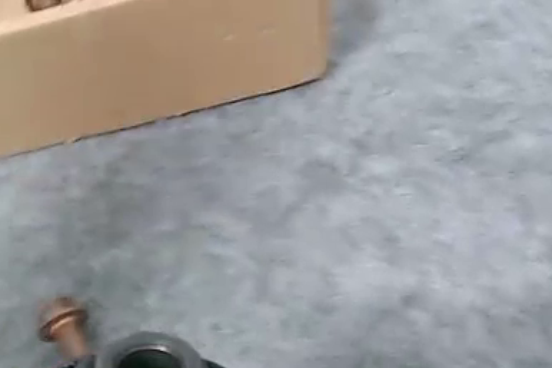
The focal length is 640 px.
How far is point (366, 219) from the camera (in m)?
0.25
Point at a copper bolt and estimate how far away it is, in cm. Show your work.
Position in the image: (62, 322)
Opposite edges: (38, 330), (83, 326)
Size in pixels = √((83 - 38)² + (330 - 326)²) = 45 px
Actual size ≈ 1.7 cm
Distance = focal length · actual size / size in pixels = 640 · 1.7 / 45 = 24.2 cm
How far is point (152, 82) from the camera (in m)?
0.28
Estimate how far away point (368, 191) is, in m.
0.26
